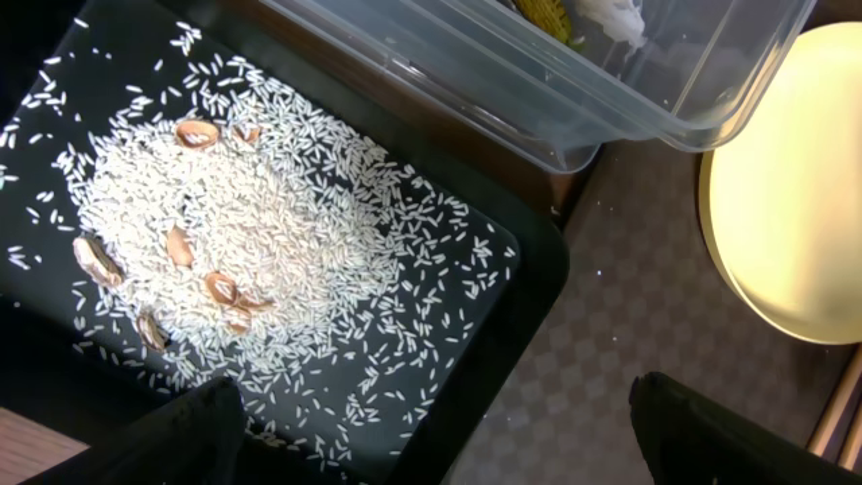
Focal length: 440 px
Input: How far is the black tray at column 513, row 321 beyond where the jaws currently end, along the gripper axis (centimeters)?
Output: About 12.1 centimeters along the axis.
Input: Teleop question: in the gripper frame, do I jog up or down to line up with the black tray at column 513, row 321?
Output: Move the gripper down.
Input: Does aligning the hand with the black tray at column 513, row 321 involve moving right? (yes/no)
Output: Yes.
